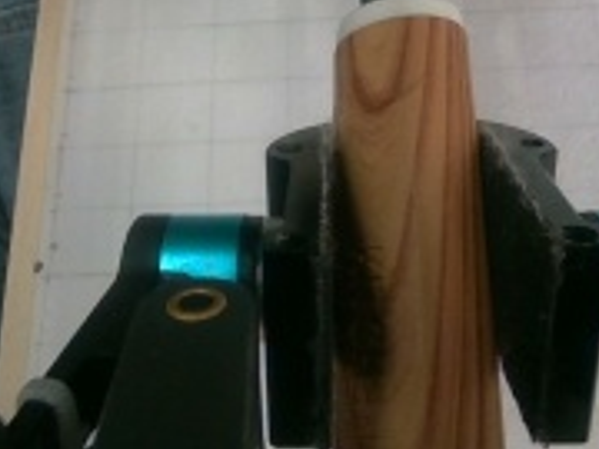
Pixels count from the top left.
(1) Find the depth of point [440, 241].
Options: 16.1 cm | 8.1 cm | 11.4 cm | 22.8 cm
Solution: 8.1 cm
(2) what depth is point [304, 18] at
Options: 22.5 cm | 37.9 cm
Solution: 22.5 cm
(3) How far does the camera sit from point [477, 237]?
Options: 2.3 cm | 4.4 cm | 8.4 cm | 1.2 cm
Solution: 8.4 cm
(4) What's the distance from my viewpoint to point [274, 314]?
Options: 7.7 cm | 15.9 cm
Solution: 7.7 cm
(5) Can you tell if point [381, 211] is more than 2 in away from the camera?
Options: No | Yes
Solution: Yes
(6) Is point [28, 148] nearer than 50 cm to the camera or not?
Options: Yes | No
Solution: Yes
